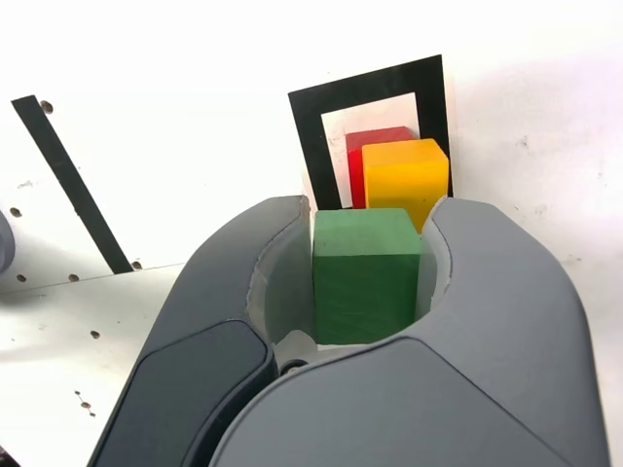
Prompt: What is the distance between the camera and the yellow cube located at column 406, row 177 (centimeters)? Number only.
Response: 18.4

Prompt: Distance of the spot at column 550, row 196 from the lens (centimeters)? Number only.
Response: 26.6

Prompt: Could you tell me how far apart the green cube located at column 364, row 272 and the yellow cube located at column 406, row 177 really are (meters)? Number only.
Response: 0.080

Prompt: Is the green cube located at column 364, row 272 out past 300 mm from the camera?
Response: No

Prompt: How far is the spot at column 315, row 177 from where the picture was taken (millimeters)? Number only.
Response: 273

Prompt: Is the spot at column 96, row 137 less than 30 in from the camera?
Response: Yes

